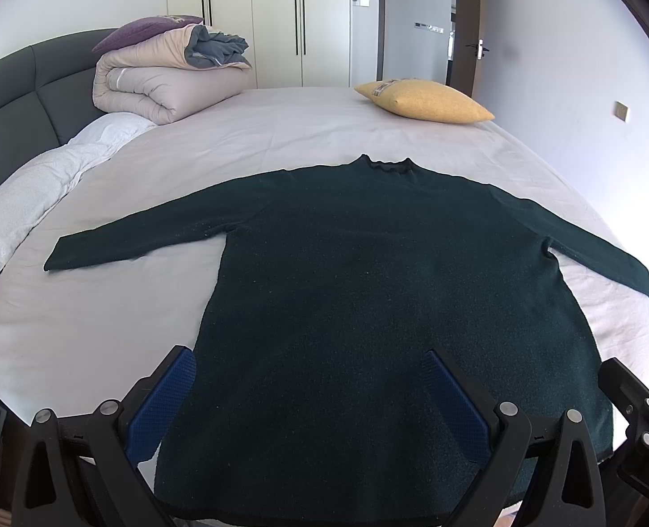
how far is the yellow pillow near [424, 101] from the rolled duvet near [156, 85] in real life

around 42.6 inches

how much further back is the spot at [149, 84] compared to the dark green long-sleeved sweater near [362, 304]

around 20.9 inches

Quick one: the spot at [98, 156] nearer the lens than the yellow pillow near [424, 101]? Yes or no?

yes

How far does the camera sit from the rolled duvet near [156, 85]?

around 33.1 inches

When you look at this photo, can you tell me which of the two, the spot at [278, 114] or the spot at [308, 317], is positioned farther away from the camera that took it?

the spot at [278, 114]

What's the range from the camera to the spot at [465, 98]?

around 33.8 inches

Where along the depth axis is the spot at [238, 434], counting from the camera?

around 7.7 inches

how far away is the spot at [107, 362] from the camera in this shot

around 9.2 inches

